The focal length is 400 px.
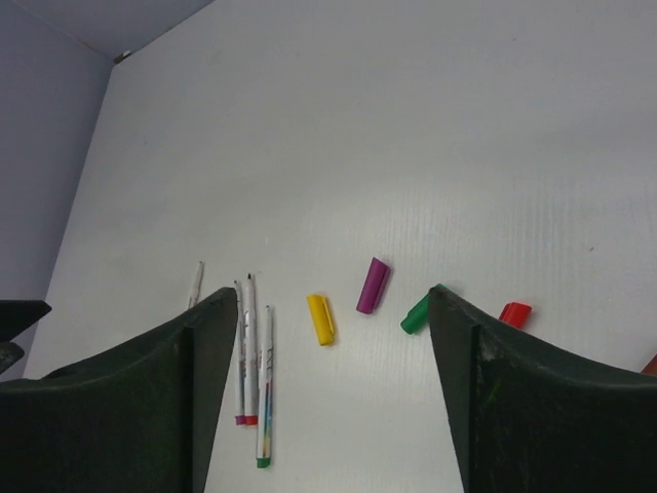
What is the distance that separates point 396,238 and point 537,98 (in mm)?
133

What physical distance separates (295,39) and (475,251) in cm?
33.1

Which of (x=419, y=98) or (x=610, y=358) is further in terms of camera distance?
(x=419, y=98)

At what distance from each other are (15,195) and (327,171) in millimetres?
644

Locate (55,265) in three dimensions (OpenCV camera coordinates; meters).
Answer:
(-0.503, 0.024, 0.717)

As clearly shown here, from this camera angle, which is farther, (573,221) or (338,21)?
(338,21)

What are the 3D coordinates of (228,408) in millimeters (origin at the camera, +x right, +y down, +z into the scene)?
(-96, 141, 361)

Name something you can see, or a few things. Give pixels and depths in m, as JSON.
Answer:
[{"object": "yellow cap", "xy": [320, 319], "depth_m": 0.316}]

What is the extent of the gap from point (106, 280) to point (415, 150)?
1.595 ft

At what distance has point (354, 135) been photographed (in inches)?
14.02

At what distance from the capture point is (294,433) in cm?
31.3

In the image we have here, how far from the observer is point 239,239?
0.414 m

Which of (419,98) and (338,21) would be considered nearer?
(419,98)

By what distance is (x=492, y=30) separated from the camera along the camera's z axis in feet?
0.979

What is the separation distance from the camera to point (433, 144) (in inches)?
11.96

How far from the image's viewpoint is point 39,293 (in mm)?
722

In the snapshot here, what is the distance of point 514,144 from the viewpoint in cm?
26.6

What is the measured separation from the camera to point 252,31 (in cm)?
51.1
